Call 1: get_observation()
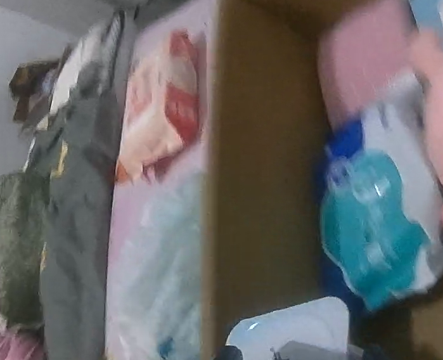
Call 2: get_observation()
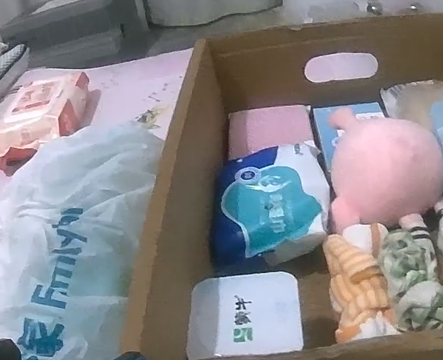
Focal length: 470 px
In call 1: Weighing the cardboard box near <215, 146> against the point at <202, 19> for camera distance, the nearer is the cardboard box near <215, 146>.
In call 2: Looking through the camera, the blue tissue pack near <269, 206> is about 35.2 centimeters away.
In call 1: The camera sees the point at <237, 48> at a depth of 33.4 centimeters.
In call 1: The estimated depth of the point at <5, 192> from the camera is 100.4 centimeters.
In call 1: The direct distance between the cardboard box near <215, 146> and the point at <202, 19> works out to 45.6 centimeters.
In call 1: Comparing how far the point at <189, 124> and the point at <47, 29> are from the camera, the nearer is the point at <189, 124>.
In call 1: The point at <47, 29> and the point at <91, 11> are 31.9 centimeters apart.
